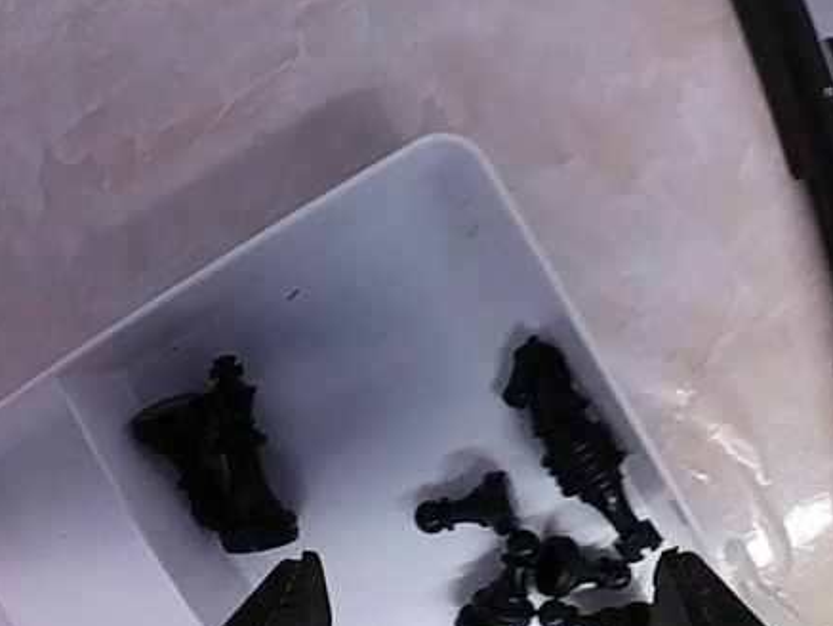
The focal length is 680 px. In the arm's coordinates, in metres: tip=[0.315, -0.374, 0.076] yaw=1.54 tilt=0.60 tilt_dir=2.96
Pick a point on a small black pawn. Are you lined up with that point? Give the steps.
Small black pawn: pixel (485, 508)
Spot straight below the gripper: (463, 506)
Offset right in the image ≈ 0.005 m
Offset up in the image ≈ 0.000 m
Image right, in the arm's axes = (cos(yaw), sin(yaw)) = (cos(1.54), sin(1.54)) = (0.031, 1.000)
Image up, in the arm's axes = (-sin(yaw), cos(yaw)) = (-1.000, 0.031)
Move = offset right · image right + offset up · image up = 0.005 · (0.031, 1.000) + 0.000 · (-1.000, 0.031) = (0.000, 0.005) m
Goal = tip + move = (0.315, -0.374) + (0.000, 0.005) = (0.315, -0.369) m
Distance to move = √(0.000² + 0.005²) = 0.005 m
Lined up (within 0.02 m)? 0.005 < 0.02, so yes
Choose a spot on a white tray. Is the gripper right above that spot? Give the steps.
White tray: pixel (44, 575)
Spot straight below the gripper: (463, 506)
Offset right in the image ≈ -0.118 m
Offset up in the image ≈ -0.027 m
Image right, in the arm's axes = (cos(yaw), sin(yaw)) = (cos(1.54), sin(1.54)) = (0.031, 1.000)
Image up, in the arm's axes = (-sin(yaw), cos(yaw)) = (-1.000, 0.031)
Move = offset right · image right + offset up · image up = -0.118 · (0.031, 1.000) + (-0.027) · (-1.000, 0.031) = (0.023, -0.119) m
Goal = tip + move = (0.315, -0.374) + (0.023, -0.119) = (0.338, -0.493) m
Distance to move = √(0.023² + (-0.119)²) = 0.121 m
Lined up (within 0.02 m)? 0.121 ≥ 0.02, so no
